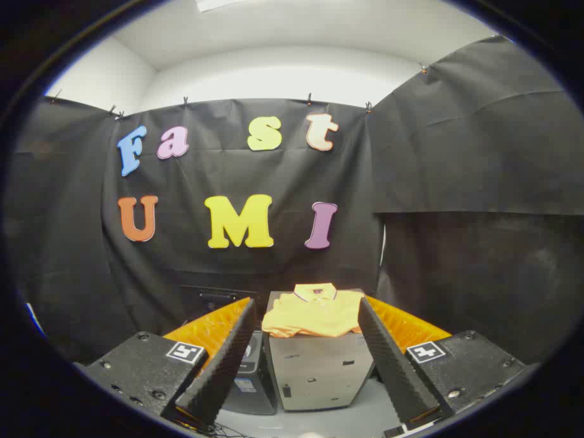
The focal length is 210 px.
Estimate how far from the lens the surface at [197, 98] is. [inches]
Close to 39.5 in.
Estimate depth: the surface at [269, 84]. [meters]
About 1.055 m from the camera.
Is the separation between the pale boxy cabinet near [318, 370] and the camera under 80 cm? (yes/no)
Yes.
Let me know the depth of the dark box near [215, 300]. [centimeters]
Close to 74.6 cm.
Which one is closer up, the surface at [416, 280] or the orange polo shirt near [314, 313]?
The orange polo shirt near [314, 313].
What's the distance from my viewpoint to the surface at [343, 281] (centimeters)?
112.3 cm, roughly.
